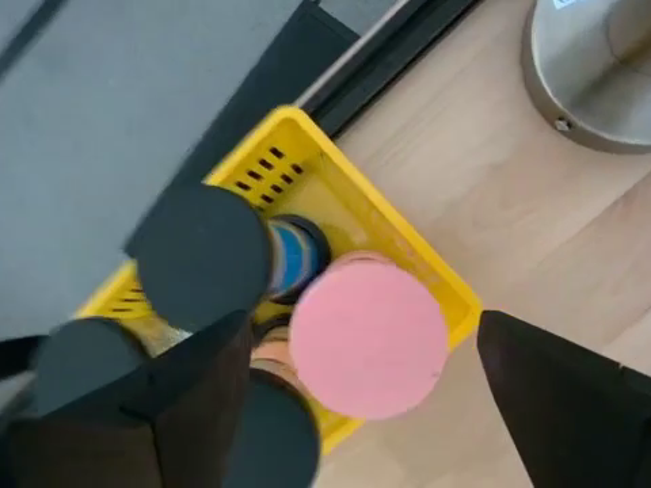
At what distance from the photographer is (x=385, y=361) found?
0.472 ft

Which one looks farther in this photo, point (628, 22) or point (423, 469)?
point (423, 469)

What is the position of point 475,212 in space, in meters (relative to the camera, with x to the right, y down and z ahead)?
(0.072, -0.015, 0.211)

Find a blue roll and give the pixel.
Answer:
(296,254)

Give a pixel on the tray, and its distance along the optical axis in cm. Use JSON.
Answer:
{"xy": [281, 163], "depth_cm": 20.1}

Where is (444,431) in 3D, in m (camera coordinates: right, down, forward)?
(0.057, 0.091, 0.211)

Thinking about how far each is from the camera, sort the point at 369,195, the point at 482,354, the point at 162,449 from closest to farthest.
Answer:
1. the point at 162,449
2. the point at 482,354
3. the point at 369,195

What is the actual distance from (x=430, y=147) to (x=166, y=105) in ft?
3.87

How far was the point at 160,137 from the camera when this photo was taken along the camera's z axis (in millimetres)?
1228

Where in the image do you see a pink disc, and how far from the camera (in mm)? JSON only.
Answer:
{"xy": [368, 336], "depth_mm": 145}

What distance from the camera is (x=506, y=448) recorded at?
0.20 meters

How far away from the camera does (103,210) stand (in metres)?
1.26

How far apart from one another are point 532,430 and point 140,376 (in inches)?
2.87

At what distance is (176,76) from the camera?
4.016 feet

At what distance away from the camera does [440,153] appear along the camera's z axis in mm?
216

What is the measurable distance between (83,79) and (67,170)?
0.27m

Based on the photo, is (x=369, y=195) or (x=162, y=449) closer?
(x=162, y=449)

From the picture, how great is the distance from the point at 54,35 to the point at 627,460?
1664mm

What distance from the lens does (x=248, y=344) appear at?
10.3 centimetres

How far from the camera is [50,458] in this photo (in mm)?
40
